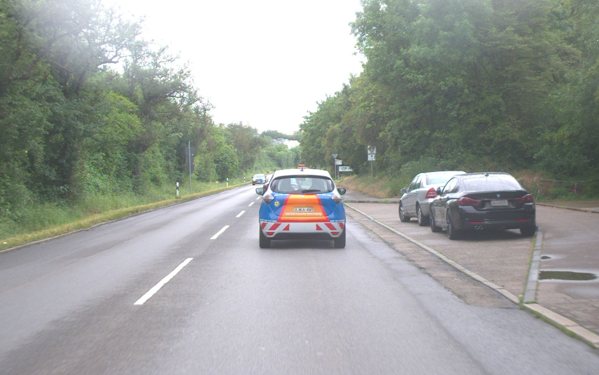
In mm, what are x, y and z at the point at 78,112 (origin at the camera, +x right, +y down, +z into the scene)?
(-8356, -2808, 41070)

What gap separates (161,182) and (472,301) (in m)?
63.5

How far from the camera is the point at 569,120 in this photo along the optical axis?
50372mm

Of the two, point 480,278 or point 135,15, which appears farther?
point 135,15

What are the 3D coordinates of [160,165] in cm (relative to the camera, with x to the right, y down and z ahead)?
(-938, -150, 7351)

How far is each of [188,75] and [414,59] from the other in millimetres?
14874

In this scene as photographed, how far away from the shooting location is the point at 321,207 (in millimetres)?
20265

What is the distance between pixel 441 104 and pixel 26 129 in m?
27.3

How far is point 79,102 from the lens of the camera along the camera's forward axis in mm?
43300

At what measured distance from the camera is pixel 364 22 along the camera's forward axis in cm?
5878

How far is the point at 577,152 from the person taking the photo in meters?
53.6

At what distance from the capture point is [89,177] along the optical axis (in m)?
44.7

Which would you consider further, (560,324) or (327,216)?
(327,216)

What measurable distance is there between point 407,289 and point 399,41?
42290 millimetres

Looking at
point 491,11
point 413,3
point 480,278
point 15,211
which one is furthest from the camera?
point 413,3

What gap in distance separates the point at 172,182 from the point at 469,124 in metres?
28.7

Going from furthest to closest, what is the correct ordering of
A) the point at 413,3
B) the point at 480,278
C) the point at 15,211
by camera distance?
the point at 413,3 → the point at 15,211 → the point at 480,278

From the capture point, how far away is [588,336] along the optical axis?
10.1 metres

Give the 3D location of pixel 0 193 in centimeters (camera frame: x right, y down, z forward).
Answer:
(-880, 16, 3197)

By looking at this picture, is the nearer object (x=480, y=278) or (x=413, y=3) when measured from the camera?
(x=480, y=278)

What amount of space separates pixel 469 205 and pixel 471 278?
6.98 meters

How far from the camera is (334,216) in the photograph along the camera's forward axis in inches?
795

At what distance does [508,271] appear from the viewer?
16652 mm
